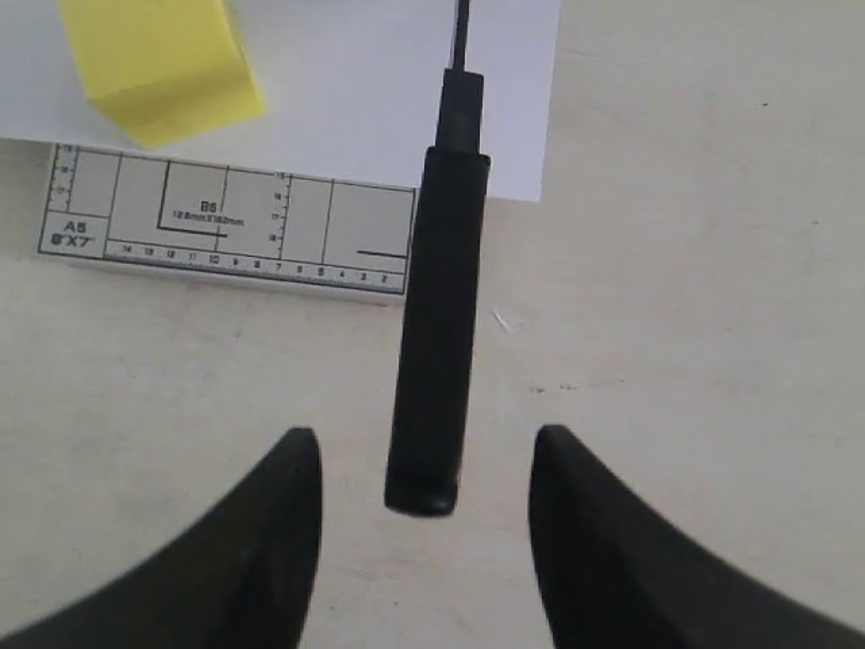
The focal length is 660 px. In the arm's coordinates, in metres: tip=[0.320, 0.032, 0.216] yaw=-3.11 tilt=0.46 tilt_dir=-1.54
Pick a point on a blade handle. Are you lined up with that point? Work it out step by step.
Blade handle: pixel (441, 340)
Spot straight below the gripper: (424, 445)
Gap right in the image ≈ 0.004 m
Gap up in the image ≈ 0.027 m
Image right, in the arm's axes = (cos(yaw), sin(yaw)) = (cos(-3.11), sin(-3.11)) = (-1.000, -0.032)
Image up, in the arm's axes = (-sin(yaw), cos(yaw)) = (0.032, -1.000)
Move = gap right · image right + gap up · image up = 0.004 · (-1.000, -0.032) + 0.027 · (0.032, -1.000) = (-0.003, -0.027) m
Goal = tip + move = (0.320, 0.032) + (-0.003, -0.027) = (0.317, 0.005) m
Length of the move = √((-0.003)² + (-0.027)²) = 0.027 m
Lined up (within 0.02 m)? 0.027 ≥ 0.02, so no
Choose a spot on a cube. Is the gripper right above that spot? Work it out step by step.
Cube: pixel (164, 60)
Spot straight below the gripper: (424, 445)
Gap right in the image ≈ -0.103 m
Gap up in the image ≈ 0.137 m
Image right, in the arm's axes = (cos(yaw), sin(yaw)) = (cos(-3.11), sin(-3.11)) = (-1.000, -0.032)
Image up, in the arm's axes = (-sin(yaw), cos(yaw)) = (0.032, -1.000)
Move = gap right · image right + gap up · image up = -0.103 · (-1.000, -0.032) + 0.137 · (0.032, -1.000) = (0.107, -0.134) m
Goal = tip + move = (0.320, 0.032) + (0.107, -0.134) = (0.427, -0.102) m
Length of the move = √(0.107² + (-0.134)²) = 0.171 m
Lined up (within 0.02 m)? 0.171 ≥ 0.02, so no
